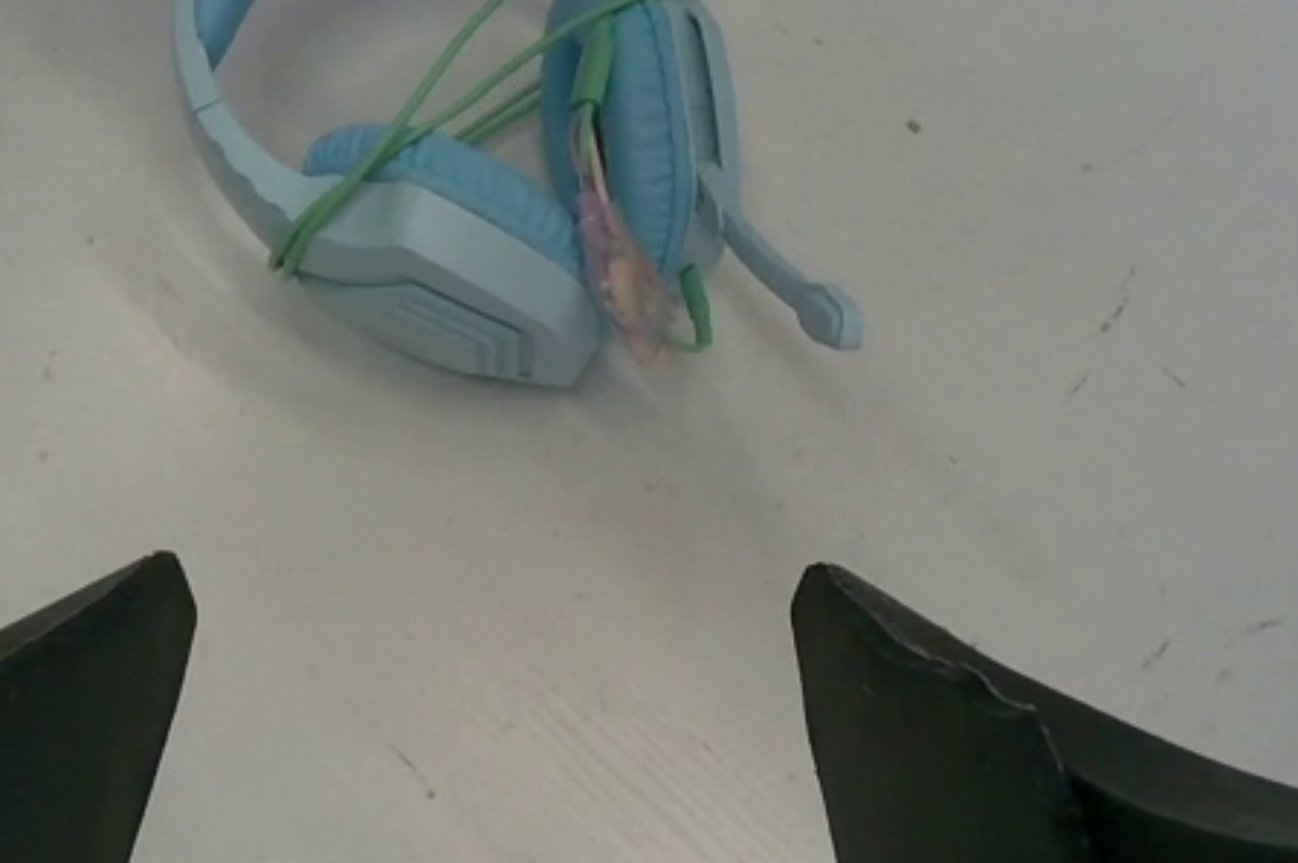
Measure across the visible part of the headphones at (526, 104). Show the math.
Actual size: about 17.0 cm
Edge pixels: (242, 215), (717, 31)
Size in the image = sqrt((717 - 242)^2 + (215 - 31)^2) = 509 px
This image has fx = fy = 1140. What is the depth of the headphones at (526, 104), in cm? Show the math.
Depth = focal length * actual size / size in the image = 1140 * 17.0 / 509 = 38.1 cm
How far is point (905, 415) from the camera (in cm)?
42.4
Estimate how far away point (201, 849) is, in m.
0.363
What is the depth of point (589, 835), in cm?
36.8
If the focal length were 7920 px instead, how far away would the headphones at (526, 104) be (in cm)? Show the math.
Depth = focal length * actual size / size in the image = 7920 * 17.0 / 509 = 264.5 cm
